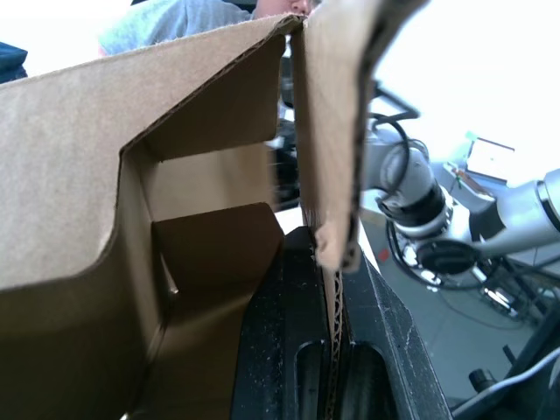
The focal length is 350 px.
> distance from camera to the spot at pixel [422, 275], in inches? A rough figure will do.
Somewhere near 16 in.
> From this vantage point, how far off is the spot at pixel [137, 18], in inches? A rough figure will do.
It's about 34 in away.
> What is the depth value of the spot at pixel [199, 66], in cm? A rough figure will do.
Roughly 6 cm.
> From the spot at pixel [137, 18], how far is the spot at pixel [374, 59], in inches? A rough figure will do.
About 40 in apart.
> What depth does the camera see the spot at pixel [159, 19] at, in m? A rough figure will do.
0.87 m.
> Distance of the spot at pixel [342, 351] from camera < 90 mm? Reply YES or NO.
YES
